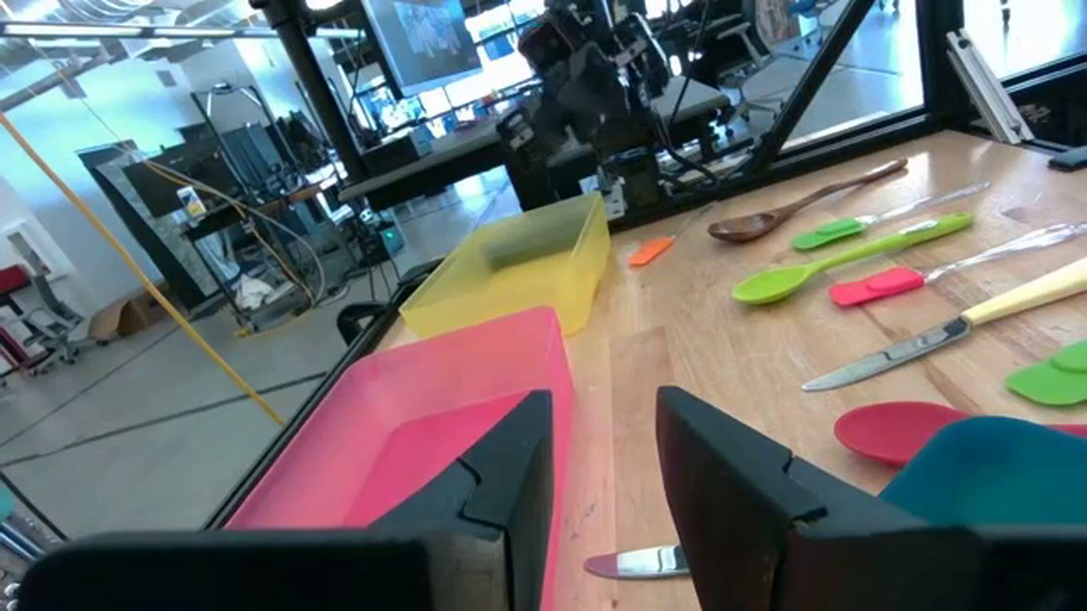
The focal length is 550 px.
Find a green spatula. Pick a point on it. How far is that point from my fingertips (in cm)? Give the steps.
Where the fingertips would meet: pixel (598, 407), depth ≈ 11.0 cm
Green spatula: pixel (775, 282), depth ≈ 45.2 cm
Forward = object depth − fingertip depth = 45.2 − 11.0 = 34.2 cm
Right of the fingertips ≈ 17.7 cm
Down from the fingertips ≈ -4.3 cm
Total distance = √(forward² + right² + down²) = √(34.2² + 17.7² + (-4.3)²) = 38.7 cm
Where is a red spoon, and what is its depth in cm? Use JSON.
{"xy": [885, 430], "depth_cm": 27.3}
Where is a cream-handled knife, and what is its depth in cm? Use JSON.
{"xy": [1036, 297], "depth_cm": 33.0}
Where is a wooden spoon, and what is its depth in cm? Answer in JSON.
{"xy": [737, 229], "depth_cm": 56.9}
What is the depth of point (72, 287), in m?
4.778
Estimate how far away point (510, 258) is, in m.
0.770
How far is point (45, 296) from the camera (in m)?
4.642
